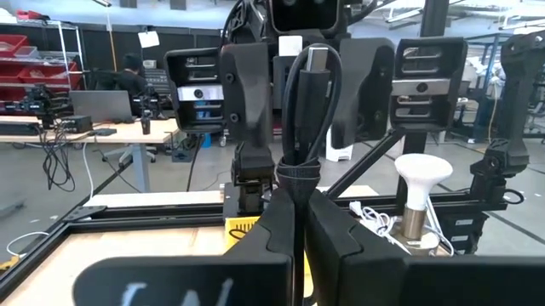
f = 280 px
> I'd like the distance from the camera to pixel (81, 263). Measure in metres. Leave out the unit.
0.464
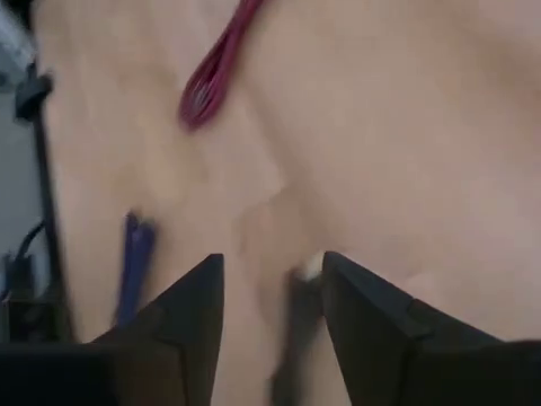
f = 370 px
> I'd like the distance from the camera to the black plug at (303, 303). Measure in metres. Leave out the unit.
0.204
